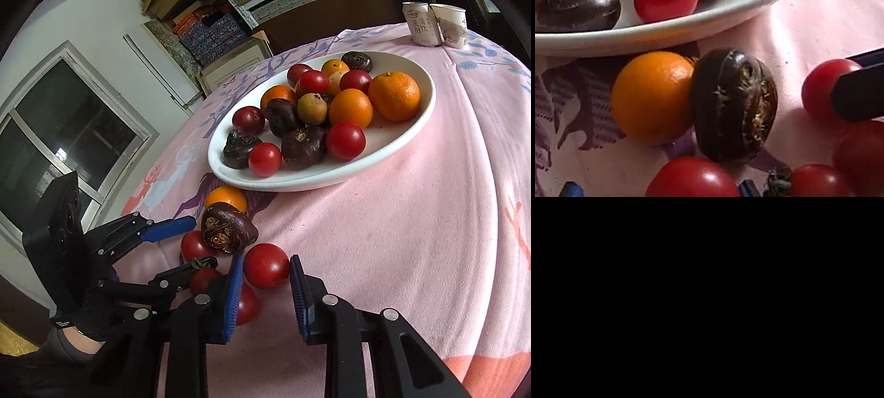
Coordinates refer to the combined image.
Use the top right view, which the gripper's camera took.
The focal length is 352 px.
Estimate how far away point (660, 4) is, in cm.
15.5
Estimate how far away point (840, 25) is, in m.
0.18
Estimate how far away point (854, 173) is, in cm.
11.0
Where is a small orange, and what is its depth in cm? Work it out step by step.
Position in the image: (655, 96)
Edges: (649, 144), (653, 51)
Span in the image = sqrt((653 - 649)^2 + (144 - 51)^2) = 93 px
Real span ≈ 3.4 cm
Depth = focal length * real span / span in the image = 352 * 3.4 / 93 = 12.9 cm
